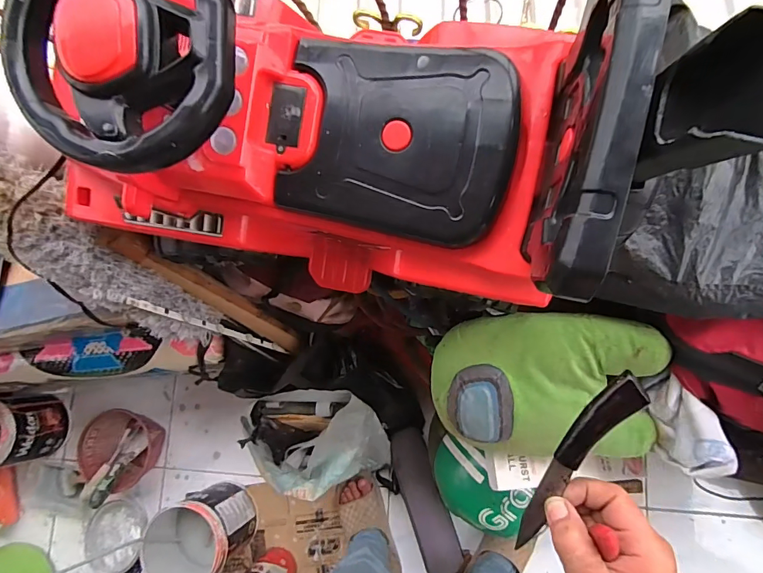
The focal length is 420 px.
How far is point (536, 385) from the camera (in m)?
0.527
